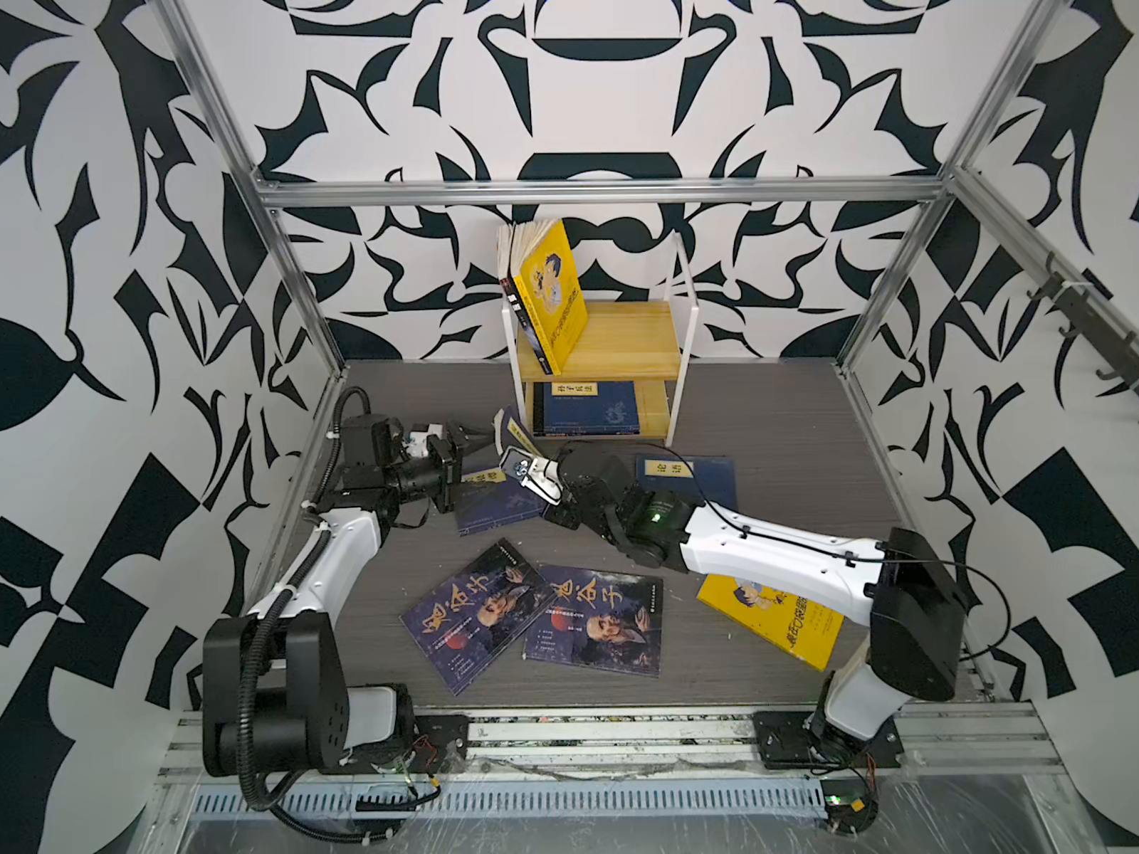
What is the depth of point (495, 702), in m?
0.79
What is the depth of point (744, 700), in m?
0.80
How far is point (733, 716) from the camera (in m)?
0.79
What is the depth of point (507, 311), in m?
0.81
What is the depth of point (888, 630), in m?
0.43
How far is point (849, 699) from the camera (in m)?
0.59
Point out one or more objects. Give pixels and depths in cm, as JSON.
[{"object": "wooden white frame bookshelf", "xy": [624, 373], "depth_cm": 94.2}, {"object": "black book leaning on shelf", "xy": [510, 284], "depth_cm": 78.4}]
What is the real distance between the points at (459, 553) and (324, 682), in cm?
51.5
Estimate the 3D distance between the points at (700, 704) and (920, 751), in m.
0.30
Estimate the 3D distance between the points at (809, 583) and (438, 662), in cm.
57.1
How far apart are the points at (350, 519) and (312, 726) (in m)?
0.22
